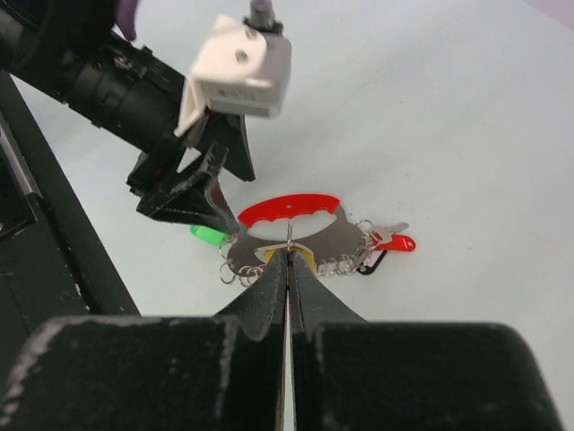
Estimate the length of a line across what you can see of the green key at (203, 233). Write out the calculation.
Real size ≈ 4.1 cm
Endpoints: (190, 228), (222, 241)
Size in pixels = √((222 - 190)² + (241 - 228)²) = 35 px
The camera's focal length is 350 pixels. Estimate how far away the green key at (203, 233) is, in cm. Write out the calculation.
Distance = focal length × real size / size in pixels = 350 × 4.1 / 35 = 41.0 cm
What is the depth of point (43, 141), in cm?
46.8
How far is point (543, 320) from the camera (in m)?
0.349
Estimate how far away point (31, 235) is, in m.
0.401
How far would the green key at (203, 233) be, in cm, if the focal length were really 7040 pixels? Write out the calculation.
Distance = focal length × real size / size in pixels = 7040 × 4.1 / 35 = 824.7 cm
